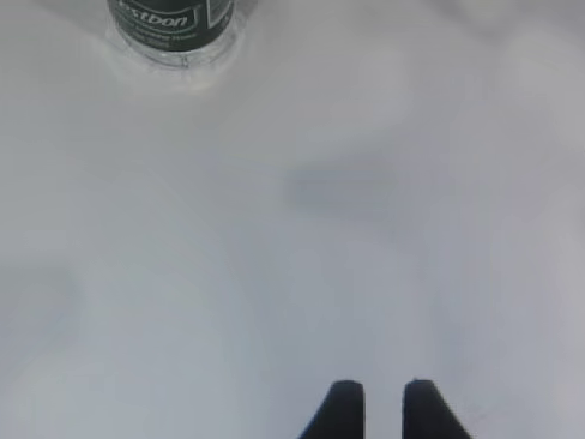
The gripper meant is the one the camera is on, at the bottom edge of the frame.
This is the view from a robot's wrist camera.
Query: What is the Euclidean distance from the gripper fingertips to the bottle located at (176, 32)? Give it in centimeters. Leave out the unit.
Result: 22.6
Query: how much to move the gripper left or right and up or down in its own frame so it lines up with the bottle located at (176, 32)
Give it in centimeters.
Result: left 9.3, up 7.6
